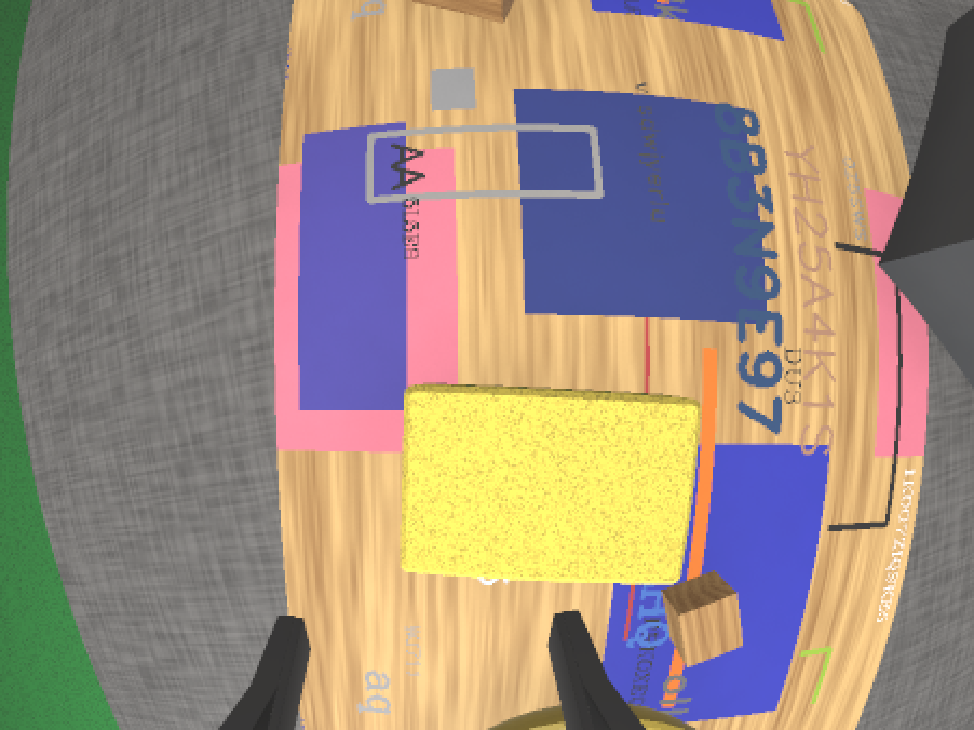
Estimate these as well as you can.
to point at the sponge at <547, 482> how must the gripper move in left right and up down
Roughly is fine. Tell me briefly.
Shift it 3 cm right and 2 cm up.
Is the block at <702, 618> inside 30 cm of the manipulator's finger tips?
yes
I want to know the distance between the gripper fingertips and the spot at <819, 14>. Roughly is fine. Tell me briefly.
Close to 32 cm.
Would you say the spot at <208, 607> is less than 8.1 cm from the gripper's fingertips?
no
